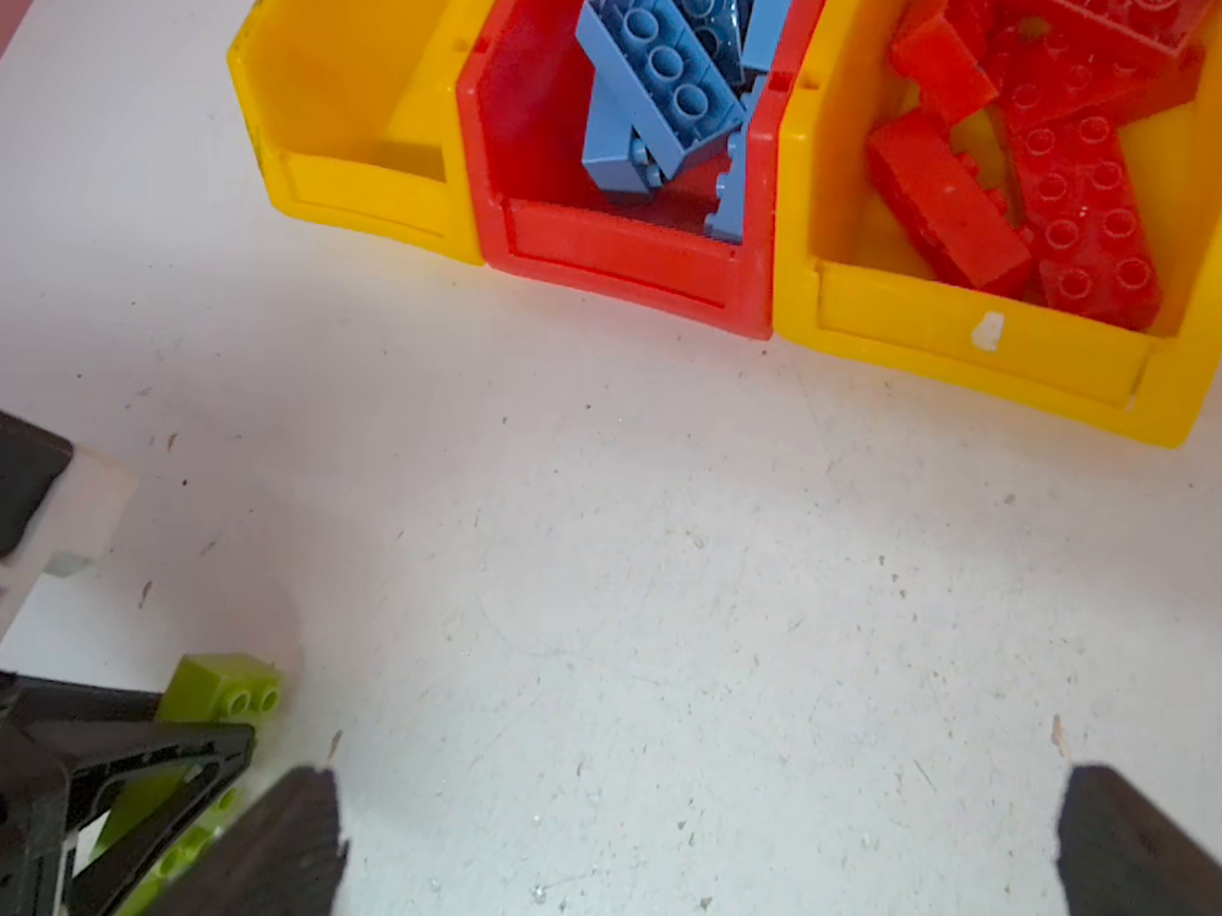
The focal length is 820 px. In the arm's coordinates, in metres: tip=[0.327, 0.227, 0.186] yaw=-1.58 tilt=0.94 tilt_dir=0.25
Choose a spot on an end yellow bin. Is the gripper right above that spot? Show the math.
End yellow bin: pixel (959, 363)
Spot straight below the gripper: (873, 770)
Error right in the picture ≈ 0.040 m
Error up in the picture ≈ 0.103 m
Picture right, in the arm's axes = (cos(yaw), sin(yaw)) = (cos(-1.58), sin(-1.58)) = (-0.009, -1.000)
Picture up, in the arm's axes = (-sin(yaw), cos(yaw)) = (1.000, -0.009)
Move = error right × picture right + error up × picture up = 0.040 × (-0.009, -1.000) + 0.103 × (1.000, -0.009) = (0.103, -0.041) m
Goal = tip + move = (0.327, 0.227) + (0.103, -0.041) = (0.430, 0.186) m
Distance to move = √(0.103² + (-0.041)²) = 0.111 m
Lined up (within 0.02 m)? 0.111 ≥ 0.02, so no
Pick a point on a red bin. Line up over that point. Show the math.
Red bin: pixel (616, 262)
Spot straight below the gripper: (873, 770)
Error right in the picture ≈ -0.070 m
Error up in the picture ≈ 0.153 m
Picture right, in the arm's axes = (cos(yaw), sin(yaw)) = (cos(-1.58), sin(-1.58)) = (-0.009, -1.000)
Picture up, in the arm's axes = (-sin(yaw), cos(yaw)) = (1.000, -0.009)
Move = error right × picture right + error up × picture up = -0.070 × (-0.009, -1.000) + 0.153 × (1.000, -0.009) = (0.154, 0.069) m
Goal = tip + move = (0.327, 0.227) + (0.154, 0.069) = (0.481, 0.296) m
Distance to move = √(0.154² + 0.069²) = 0.169 m
Lined up before the move (within 0.02 m)? 0.169 ≥ 0.02, so no
